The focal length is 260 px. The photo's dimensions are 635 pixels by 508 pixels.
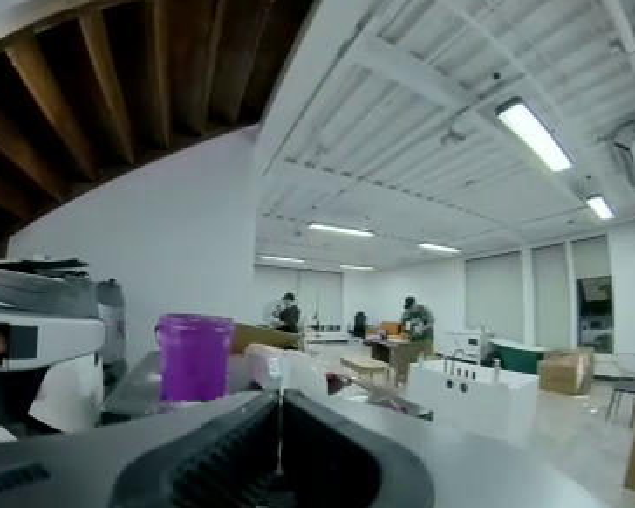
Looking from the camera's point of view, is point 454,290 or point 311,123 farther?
point 454,290

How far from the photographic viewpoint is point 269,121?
1.812 metres

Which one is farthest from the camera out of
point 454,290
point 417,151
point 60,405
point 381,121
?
point 454,290

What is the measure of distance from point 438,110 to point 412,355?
3715 mm

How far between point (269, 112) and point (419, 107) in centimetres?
120.0

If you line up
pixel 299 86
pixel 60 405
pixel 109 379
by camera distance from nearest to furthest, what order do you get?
1. pixel 60 405
2. pixel 109 379
3. pixel 299 86

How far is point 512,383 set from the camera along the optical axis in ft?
7.225

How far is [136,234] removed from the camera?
1.545 meters

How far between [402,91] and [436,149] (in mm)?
901

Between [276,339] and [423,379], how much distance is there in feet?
8.100

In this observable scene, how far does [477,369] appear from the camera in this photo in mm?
2628

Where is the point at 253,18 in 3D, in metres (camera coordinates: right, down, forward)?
(-0.277, -1.165, 1.022)

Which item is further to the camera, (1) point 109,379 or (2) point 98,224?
(2) point 98,224

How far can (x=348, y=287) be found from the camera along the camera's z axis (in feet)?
19.942

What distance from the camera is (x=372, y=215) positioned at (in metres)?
4.331

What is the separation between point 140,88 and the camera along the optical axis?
3.440 ft

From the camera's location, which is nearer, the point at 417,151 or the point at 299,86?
the point at 299,86

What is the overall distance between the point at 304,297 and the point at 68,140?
4.887 m

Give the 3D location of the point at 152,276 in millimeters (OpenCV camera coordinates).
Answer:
(-1130, 152, 1591)

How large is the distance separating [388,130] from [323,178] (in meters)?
1.003

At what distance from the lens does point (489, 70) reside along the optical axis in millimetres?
1474

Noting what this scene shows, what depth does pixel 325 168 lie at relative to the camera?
9.760ft

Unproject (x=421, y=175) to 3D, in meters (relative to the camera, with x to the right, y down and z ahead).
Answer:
(1.252, -0.938, 3.045)
